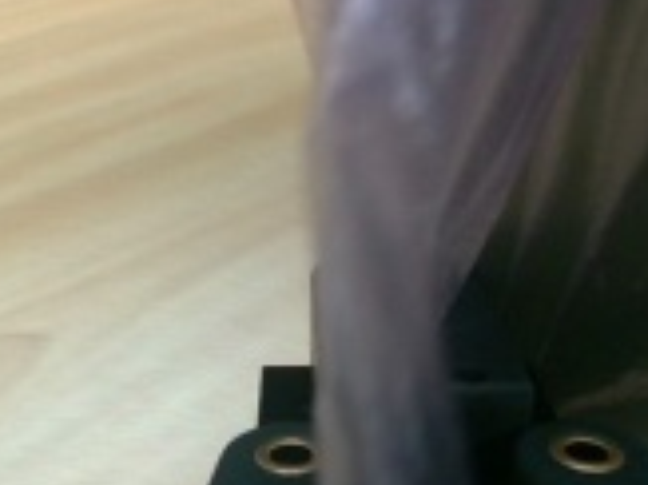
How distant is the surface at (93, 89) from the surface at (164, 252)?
68 millimeters.
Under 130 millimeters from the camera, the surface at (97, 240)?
No.
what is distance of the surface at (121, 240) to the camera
231 millimeters.
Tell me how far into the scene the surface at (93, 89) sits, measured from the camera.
269 millimeters.
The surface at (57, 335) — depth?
207 millimeters.
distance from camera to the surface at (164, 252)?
232 millimeters.
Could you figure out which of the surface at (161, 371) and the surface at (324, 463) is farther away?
The surface at (161, 371).
